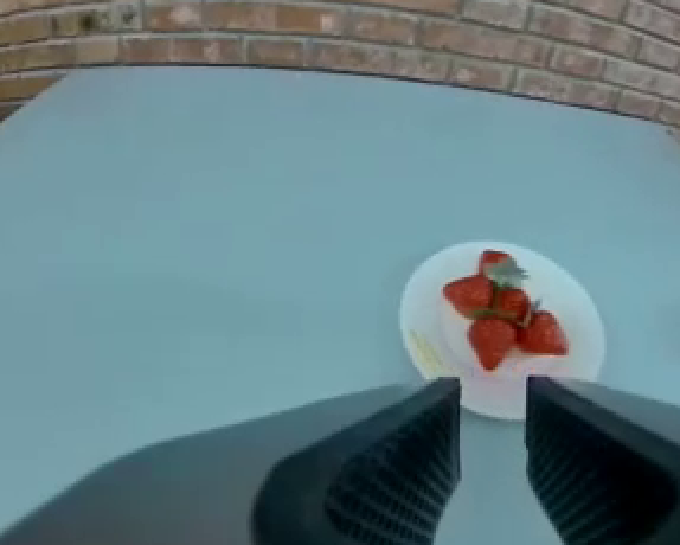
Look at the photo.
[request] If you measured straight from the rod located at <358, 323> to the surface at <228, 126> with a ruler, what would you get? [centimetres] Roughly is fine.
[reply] I can't find the rod in this picture.
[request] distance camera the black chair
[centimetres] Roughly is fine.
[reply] I can't tell, because I don't see any black chair.
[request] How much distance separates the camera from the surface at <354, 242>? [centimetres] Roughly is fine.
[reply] Its depth is about 31 cm.
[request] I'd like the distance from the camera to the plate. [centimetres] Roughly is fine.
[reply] Somewhere near 22 cm.
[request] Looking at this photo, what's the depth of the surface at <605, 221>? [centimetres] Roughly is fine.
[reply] I'd estimate 31 cm.
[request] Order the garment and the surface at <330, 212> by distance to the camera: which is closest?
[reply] I can't tell, because I don't see any garment.
